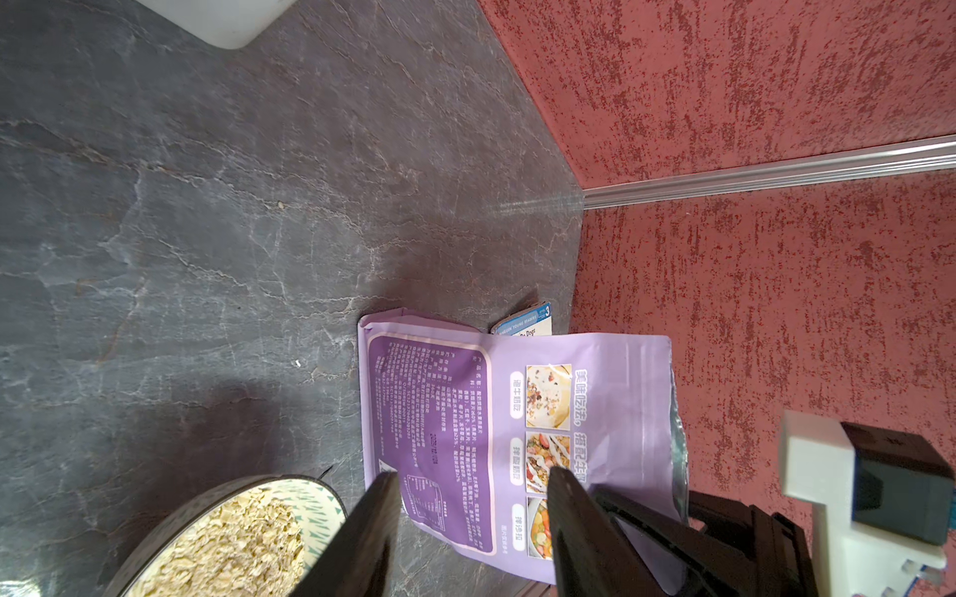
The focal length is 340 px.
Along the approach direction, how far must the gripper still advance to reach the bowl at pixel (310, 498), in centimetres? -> 6.5 cm.
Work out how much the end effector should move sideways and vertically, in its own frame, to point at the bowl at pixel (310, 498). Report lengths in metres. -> Left by 0.097 m, down by 0.102 m.
